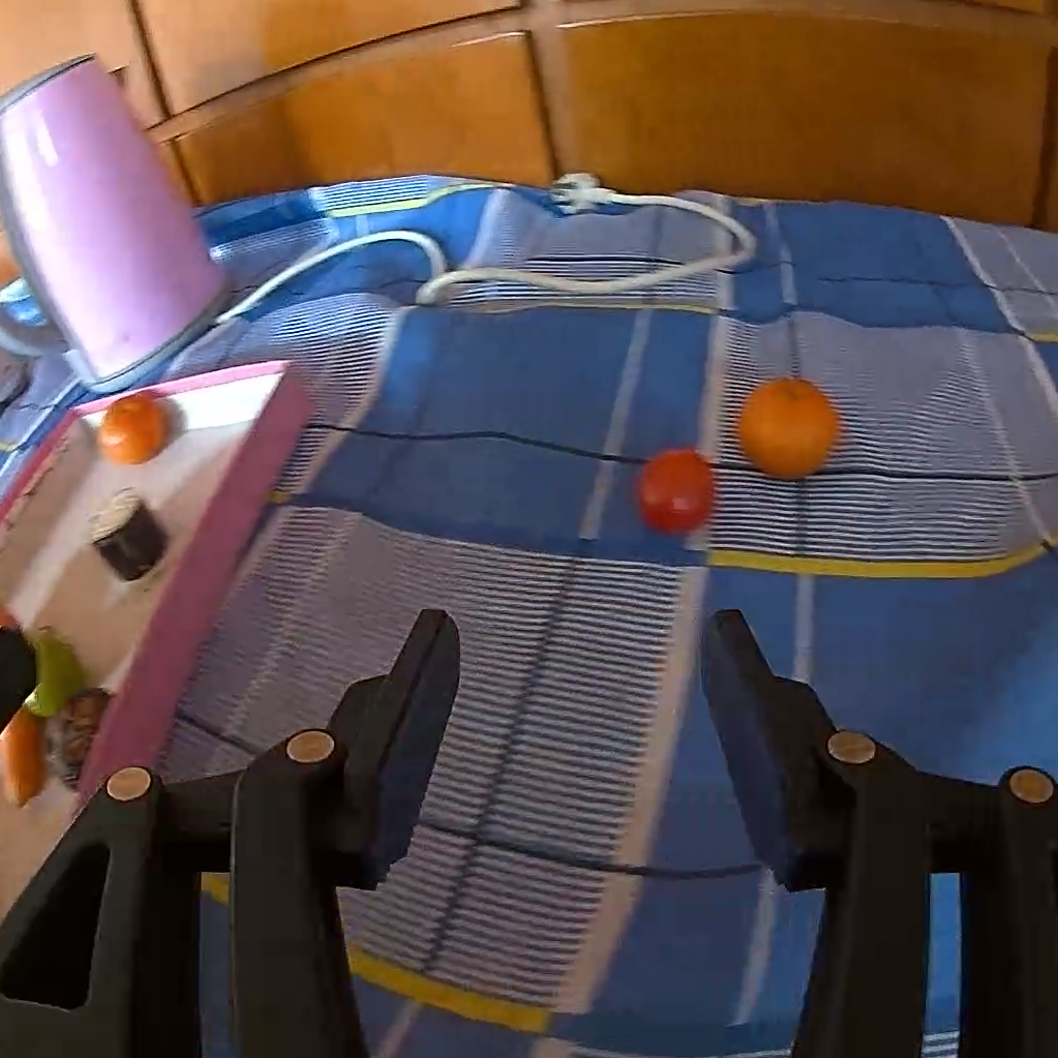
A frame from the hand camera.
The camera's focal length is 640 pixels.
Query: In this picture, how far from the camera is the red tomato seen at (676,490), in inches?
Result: Looks like 8.5 in.
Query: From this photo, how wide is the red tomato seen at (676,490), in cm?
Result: It measures about 2.7 cm.
